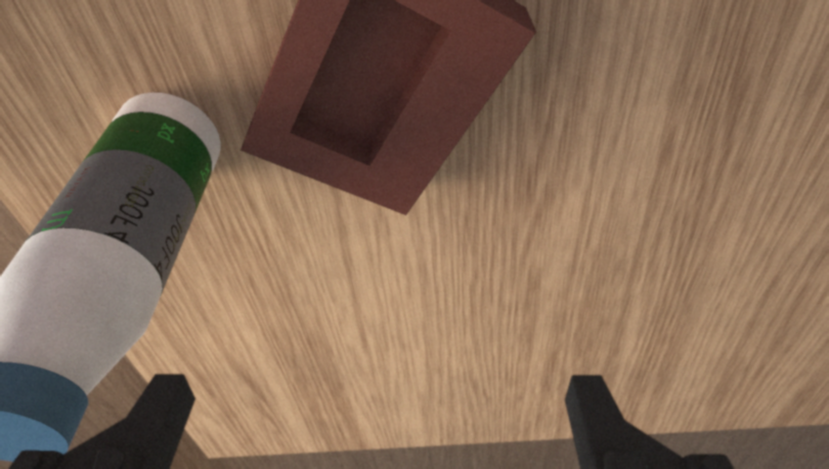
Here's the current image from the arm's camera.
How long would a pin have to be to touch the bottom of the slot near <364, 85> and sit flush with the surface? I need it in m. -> 0.014
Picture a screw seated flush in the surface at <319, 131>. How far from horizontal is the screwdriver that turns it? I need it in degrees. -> 0
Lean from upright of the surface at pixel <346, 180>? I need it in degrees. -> 90
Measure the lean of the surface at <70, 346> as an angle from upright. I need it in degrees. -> 17
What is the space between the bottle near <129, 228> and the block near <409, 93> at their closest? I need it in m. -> 0.016
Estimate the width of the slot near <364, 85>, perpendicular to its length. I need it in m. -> 0.035
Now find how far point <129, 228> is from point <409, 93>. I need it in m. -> 0.109
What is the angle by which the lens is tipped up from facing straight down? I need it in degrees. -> 44
